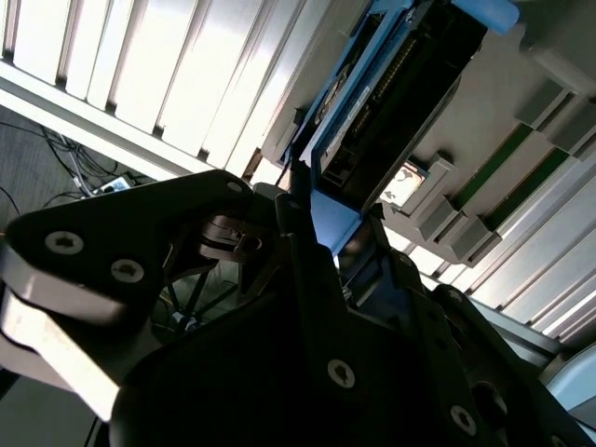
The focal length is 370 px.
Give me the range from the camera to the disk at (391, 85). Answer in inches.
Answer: 4.6in
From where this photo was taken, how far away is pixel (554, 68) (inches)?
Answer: 5.0in
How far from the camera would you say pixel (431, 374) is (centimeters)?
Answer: 7.3cm
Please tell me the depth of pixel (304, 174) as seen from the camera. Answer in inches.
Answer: 5.4in
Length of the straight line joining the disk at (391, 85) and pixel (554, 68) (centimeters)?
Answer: 6.1cm
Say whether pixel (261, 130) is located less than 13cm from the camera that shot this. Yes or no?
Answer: no
